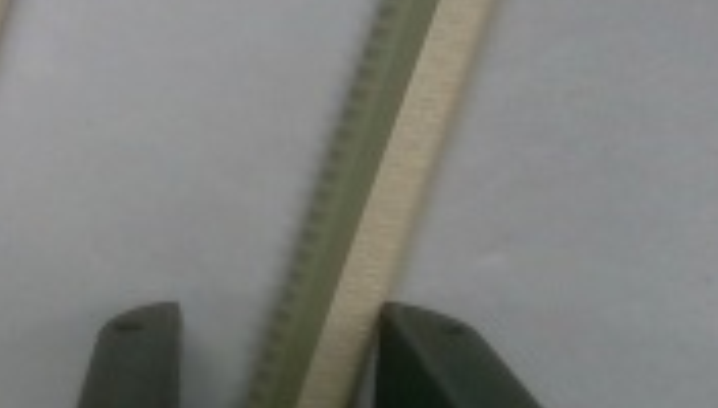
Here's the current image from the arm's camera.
The spot at (414, 401) closer than the spot at (638, 385)?
A: Yes
B: No
A
What's the z-distance of the spot at (483, 38) from the camera?
A: 16.9 centimeters
B: 11.2 centimeters
B
Need depth of the spot at (715, 79) from the camera.
A: 6.1 centimeters
B: 3.2 centimeters
C: 11.5 centimeters
C
